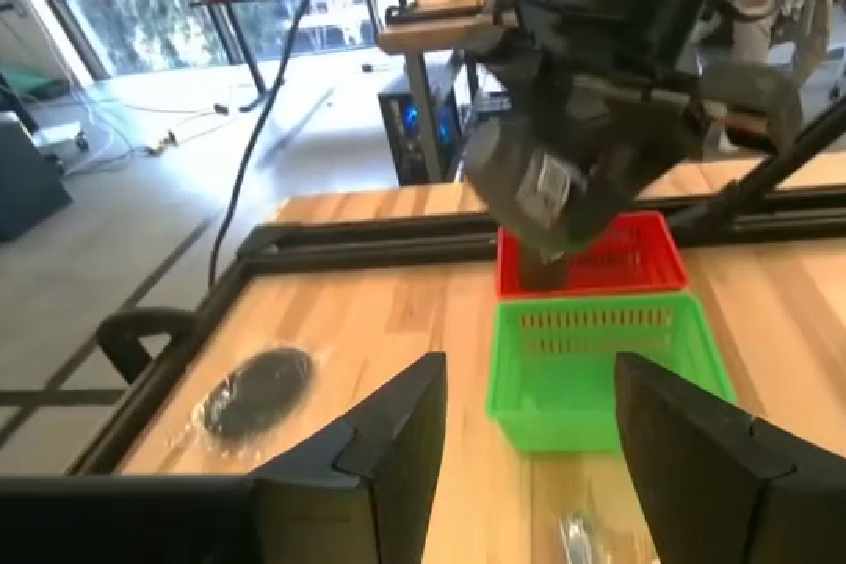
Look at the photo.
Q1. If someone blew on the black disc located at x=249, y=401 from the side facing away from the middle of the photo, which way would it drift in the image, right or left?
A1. Right.

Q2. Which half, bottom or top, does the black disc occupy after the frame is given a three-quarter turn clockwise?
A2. Bottom.

